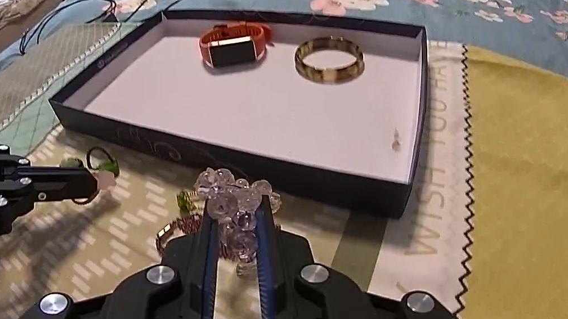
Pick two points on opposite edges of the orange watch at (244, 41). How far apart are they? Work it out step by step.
Real size ≈ 6.6 cm
Edge pixels: (200, 49), (269, 38)
Size in pixels = √((269 − 200)² + (49 − 38)²) = 70 px
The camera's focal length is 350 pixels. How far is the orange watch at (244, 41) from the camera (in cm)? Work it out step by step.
Depth = focal length × real size ÷ size in pixels = 350 × 6.6 ÷ 70 = 33.0 cm
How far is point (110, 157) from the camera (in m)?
0.252
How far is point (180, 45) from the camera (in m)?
0.375
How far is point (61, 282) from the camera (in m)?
0.178
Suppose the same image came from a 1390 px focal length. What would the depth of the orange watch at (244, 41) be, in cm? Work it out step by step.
Depth = focal length × real size ÷ size in pixels = 1390 × 6.6 ÷ 70 = 131.1 cm
